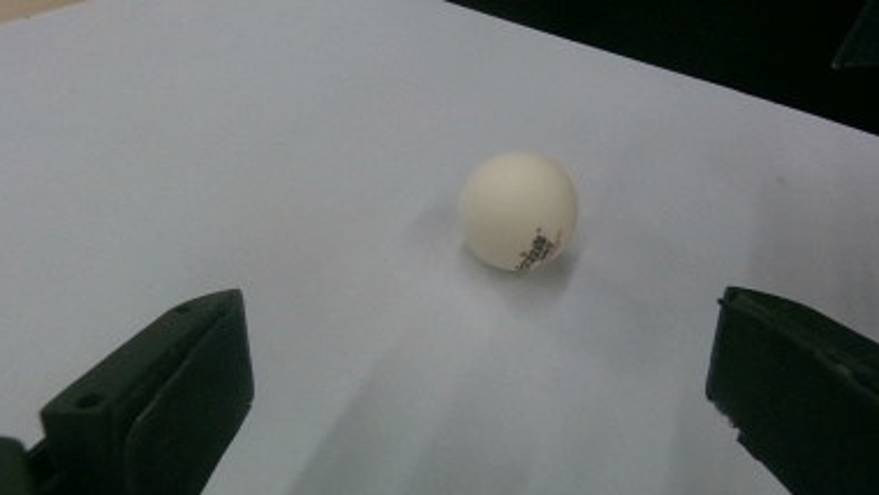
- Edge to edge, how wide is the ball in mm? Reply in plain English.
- Around 37mm, I'd say.
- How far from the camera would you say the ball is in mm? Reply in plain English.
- Looks like 151mm.
